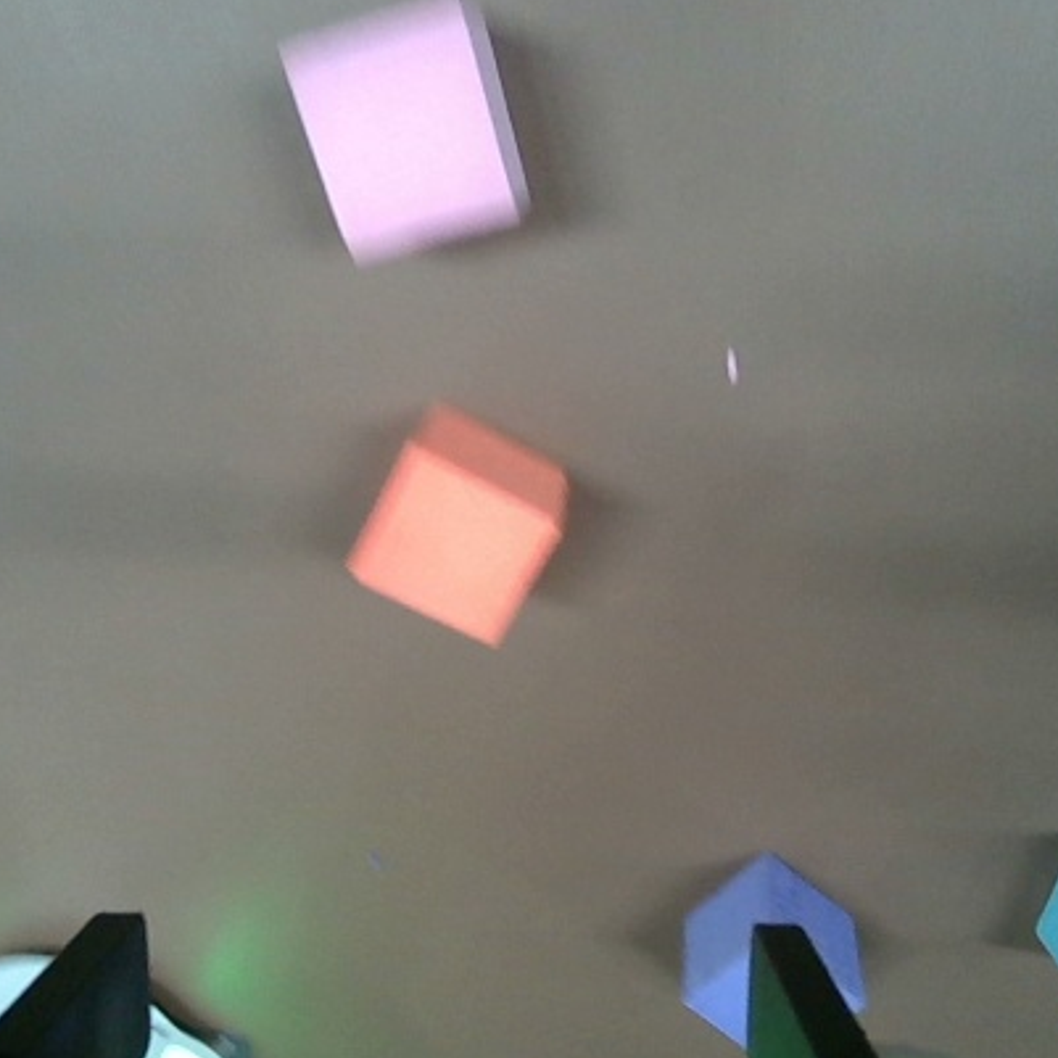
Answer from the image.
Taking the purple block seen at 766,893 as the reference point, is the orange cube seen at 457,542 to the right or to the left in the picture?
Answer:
left
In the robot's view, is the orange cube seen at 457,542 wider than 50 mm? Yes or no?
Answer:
yes
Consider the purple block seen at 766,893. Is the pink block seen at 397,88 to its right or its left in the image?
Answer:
left
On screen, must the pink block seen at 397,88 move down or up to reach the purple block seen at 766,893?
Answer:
down
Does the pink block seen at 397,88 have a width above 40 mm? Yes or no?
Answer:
yes
